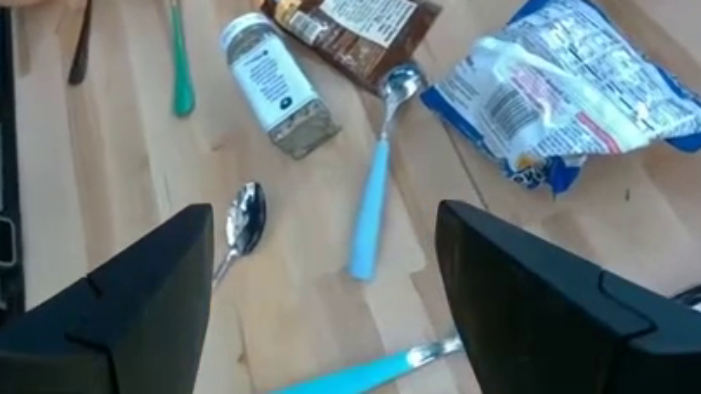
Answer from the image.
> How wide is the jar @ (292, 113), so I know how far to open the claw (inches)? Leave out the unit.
1.6
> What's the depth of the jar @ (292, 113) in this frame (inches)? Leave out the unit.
14.7
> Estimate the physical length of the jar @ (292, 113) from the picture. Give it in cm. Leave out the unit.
11.1
